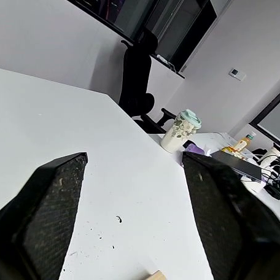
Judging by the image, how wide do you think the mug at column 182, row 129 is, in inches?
around 2.8 inches
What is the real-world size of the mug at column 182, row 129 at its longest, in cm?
around 15.9 centimetres
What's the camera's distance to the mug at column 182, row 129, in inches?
around 24.2 inches
